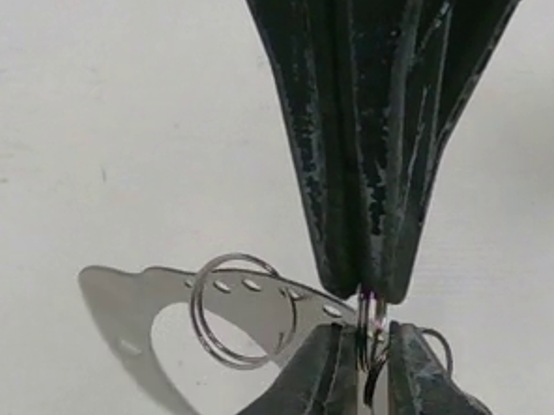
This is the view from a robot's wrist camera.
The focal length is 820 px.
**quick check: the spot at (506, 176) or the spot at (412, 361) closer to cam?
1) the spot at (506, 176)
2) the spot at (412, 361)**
2

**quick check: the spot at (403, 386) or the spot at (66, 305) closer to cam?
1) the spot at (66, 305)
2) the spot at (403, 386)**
2

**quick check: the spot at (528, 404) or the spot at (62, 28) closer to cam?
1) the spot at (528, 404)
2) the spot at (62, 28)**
1

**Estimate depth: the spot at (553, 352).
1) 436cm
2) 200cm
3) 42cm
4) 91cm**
3

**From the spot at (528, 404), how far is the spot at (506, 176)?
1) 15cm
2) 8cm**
1

